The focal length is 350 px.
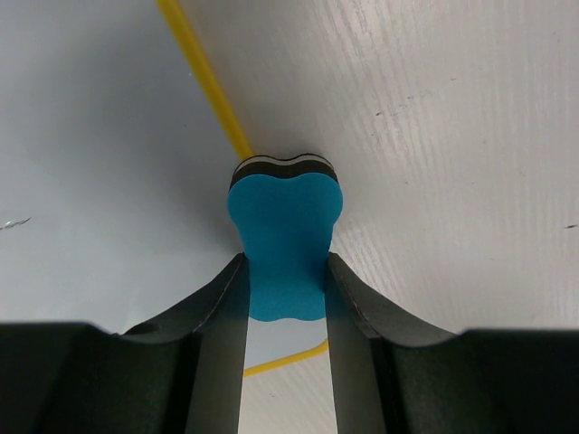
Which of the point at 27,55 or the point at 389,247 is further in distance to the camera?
the point at 389,247

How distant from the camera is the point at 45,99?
0.126 metres

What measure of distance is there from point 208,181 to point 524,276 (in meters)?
0.159

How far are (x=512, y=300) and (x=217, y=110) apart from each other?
174 millimetres

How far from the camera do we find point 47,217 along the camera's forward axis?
152mm

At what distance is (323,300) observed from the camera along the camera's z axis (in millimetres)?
148

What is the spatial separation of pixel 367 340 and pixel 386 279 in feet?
0.383

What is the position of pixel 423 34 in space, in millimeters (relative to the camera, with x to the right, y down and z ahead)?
(45, -60, 117)

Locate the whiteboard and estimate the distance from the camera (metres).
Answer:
(100,163), 0.139 metres

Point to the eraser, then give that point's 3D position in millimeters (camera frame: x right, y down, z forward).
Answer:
(285, 218), at (-1, 1, 128)

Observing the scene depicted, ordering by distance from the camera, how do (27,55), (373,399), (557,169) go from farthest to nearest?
(557,169)
(27,55)
(373,399)

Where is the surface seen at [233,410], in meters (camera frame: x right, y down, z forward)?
(-0.016, 0.057, 0.103)

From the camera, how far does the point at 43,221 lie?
153 millimetres

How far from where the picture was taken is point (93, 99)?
0.415 feet

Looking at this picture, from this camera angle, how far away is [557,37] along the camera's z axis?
120 mm

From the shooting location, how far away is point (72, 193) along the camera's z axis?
14.6cm

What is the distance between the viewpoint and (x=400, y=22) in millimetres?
115

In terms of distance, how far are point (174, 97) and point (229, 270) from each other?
0.213 feet

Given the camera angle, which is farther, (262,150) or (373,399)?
(262,150)
